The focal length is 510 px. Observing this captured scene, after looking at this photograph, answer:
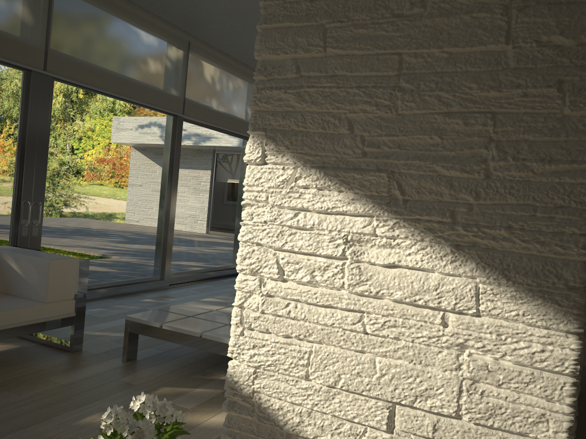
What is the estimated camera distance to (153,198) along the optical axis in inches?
229

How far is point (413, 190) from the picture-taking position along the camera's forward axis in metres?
0.98

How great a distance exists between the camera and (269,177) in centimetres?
112

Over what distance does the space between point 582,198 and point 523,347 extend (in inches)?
10.9

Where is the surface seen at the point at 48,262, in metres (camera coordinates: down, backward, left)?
(0.31, -3.21, 1.54)

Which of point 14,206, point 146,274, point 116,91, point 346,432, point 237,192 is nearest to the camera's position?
point 346,432

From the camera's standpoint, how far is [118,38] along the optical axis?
16.6ft

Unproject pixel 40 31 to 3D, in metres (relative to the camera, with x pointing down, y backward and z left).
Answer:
(-1.54, -4.31, 2.14)

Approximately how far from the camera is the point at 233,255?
7.62m

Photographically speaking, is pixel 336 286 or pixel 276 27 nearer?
pixel 336 286

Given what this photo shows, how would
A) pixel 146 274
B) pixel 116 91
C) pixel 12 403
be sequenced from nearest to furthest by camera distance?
1. pixel 12 403
2. pixel 116 91
3. pixel 146 274

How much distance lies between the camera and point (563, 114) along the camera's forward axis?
876 millimetres

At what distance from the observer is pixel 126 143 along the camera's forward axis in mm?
5386

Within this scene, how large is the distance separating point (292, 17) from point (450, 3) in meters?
0.33

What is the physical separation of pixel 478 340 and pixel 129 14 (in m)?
5.22

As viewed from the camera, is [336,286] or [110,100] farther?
[110,100]

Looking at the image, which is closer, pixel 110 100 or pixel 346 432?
pixel 346 432

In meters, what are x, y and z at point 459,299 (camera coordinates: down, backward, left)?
(0.16, -0.94, -0.31)

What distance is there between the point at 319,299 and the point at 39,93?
418 cm

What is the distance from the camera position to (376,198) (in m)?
1.01

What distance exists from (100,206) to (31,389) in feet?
8.64

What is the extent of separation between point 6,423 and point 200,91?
468 cm

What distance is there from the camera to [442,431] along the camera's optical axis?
3.10 feet
